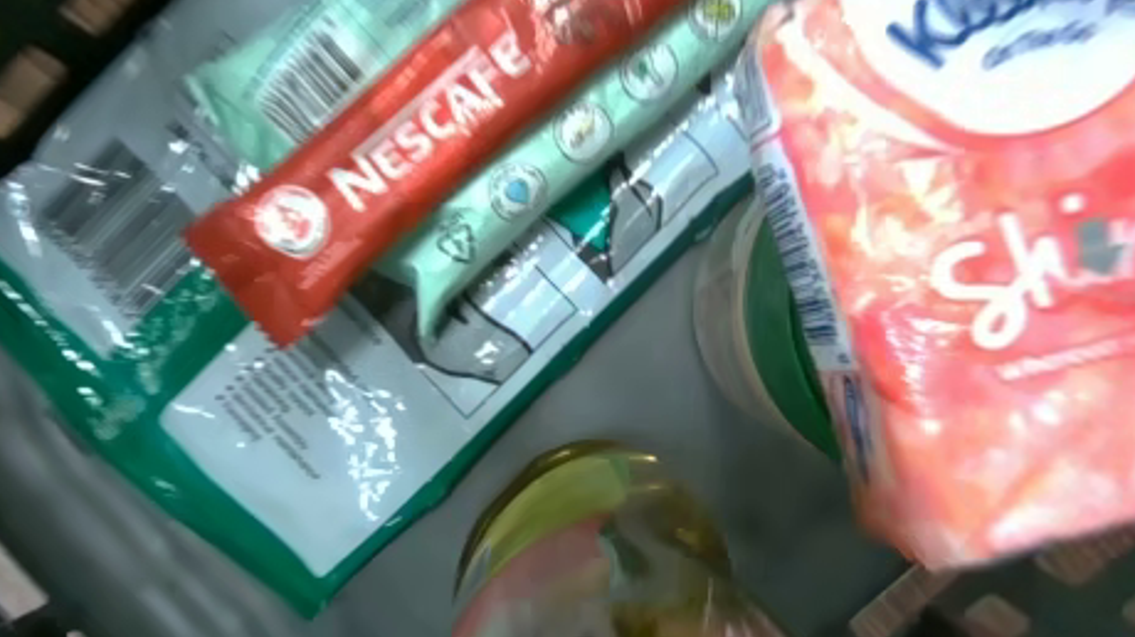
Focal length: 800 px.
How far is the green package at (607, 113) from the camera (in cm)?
17.4
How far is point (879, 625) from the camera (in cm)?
18.0
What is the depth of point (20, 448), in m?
0.211
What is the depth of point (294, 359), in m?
0.198
